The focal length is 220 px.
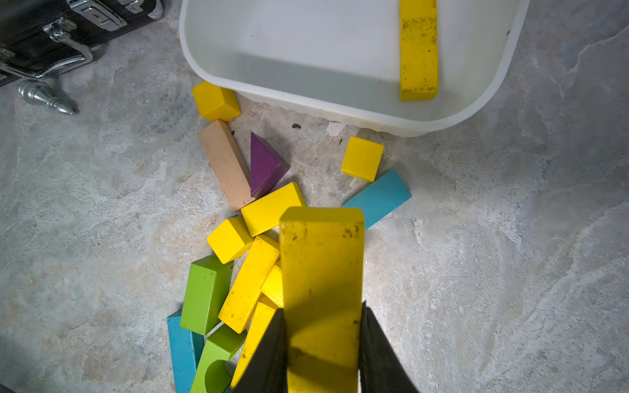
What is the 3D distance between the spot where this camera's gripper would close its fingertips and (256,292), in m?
0.145

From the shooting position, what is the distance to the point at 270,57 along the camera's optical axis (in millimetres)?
235

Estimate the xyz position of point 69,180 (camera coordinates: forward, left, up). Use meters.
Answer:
(0.279, 0.317, 0.016)

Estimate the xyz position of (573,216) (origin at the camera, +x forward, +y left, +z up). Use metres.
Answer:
(0.190, -0.219, -0.018)

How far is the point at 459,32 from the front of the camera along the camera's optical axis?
0.201 metres

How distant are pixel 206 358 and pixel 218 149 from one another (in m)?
0.191

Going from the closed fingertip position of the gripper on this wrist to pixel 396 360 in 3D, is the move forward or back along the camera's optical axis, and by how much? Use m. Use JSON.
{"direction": "back", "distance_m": 0.029}

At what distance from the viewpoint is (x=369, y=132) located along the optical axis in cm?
21.9

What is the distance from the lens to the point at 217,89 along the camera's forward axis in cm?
21.5

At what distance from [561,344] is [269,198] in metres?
0.284

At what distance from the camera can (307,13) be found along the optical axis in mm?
227

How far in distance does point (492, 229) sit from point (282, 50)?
0.858 feet

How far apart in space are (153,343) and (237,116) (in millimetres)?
259

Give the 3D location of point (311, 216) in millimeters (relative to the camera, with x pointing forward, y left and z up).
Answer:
(76, 3, -7)

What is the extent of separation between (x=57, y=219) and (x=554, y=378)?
556 millimetres

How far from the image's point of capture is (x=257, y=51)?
237 mm

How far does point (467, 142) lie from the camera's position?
0.205 m

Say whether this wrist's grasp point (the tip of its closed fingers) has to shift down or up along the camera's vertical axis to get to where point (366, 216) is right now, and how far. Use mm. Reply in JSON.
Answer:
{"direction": "up", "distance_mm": 31}

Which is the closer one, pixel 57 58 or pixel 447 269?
pixel 447 269

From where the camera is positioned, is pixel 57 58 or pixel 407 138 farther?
pixel 57 58

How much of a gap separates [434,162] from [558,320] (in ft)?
0.538

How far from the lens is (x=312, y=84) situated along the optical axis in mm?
226

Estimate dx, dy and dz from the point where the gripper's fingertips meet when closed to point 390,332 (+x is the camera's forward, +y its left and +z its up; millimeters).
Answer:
(116, -67, -73)

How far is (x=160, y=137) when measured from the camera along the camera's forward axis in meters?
0.257

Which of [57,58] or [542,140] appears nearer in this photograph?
[542,140]
